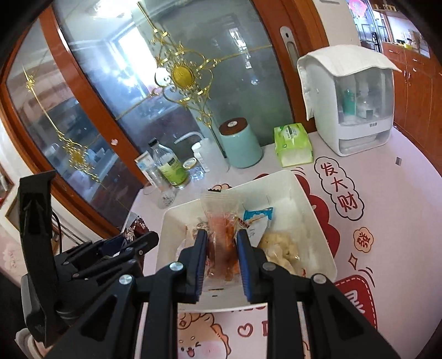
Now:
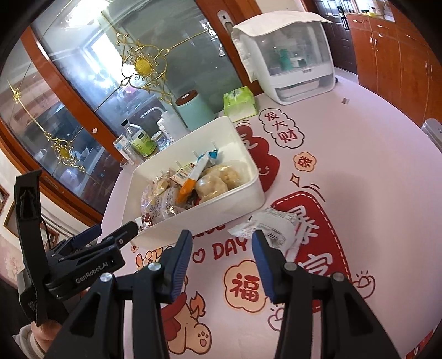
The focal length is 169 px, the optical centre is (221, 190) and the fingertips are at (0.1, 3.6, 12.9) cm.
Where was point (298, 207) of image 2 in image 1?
[352, 292]
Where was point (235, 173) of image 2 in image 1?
[297, 248]
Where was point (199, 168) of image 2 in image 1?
[257, 236]
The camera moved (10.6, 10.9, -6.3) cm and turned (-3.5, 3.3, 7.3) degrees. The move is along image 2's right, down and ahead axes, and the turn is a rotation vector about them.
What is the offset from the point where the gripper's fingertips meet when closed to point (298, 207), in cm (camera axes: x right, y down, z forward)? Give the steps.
Match in image 1: (352, 292)
Lens distortion: too large to triangulate
Depth ≈ 27.7 cm
Right of the camera ≈ 13.7 cm
Down from the camera ≈ 3.1 cm
From the fingertips = (right, down, depth) − fingertips = (13.7, 3.1, 27.7) − (0.1, 3.6, 12.9) = (13.6, -0.5, 14.8) cm
Between the fingers? no
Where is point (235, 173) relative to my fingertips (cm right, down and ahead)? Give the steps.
Match in image 1: (297, 248)
Lens distortion: too large to triangulate
Depth ≈ 35.6 cm
Right of the camera = (x − centre x) × depth / focal length = (235 − 221) × 35.6 / 169 = 2.9 cm
Down from the camera = (y − centre y) × depth / focal length = (173 − 190) × 35.6 / 169 = -3.6 cm
From the fingertips = (right, down, depth) − fingertips = (2.9, -3.6, 35.6) − (0.1, 3.6, 12.9) = (2.8, -7.2, 22.7) cm
Between the fingers? no
